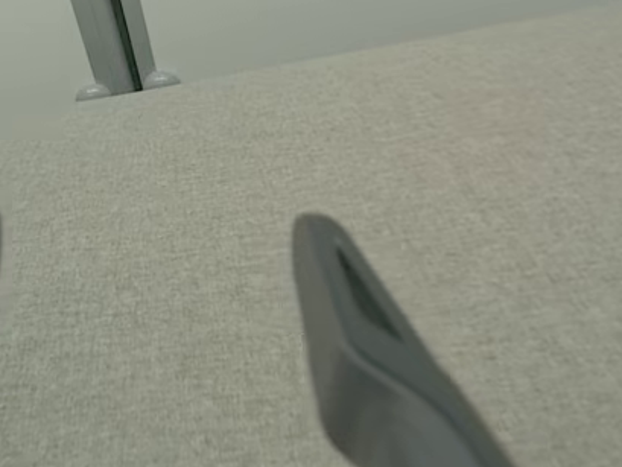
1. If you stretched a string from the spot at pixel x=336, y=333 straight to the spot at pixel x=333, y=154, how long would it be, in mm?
The straight-line distance between the spot at pixel x=336, y=333 and the spot at pixel x=333, y=154 is 247 millimeters.
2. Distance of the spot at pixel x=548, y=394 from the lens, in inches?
Looking through the camera, the spot at pixel x=548, y=394 is about 8.9 inches away.
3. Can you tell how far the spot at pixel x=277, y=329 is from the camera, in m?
The distance between the lens and the spot at pixel x=277, y=329 is 0.248 meters.
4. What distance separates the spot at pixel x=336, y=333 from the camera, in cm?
The depth of the spot at pixel x=336, y=333 is 9.0 centimeters.
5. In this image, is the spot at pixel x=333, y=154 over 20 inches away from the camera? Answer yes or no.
No
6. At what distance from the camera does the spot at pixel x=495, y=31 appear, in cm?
Along the camera's viewing axis, the spot at pixel x=495, y=31 is 44.1 centimeters out.
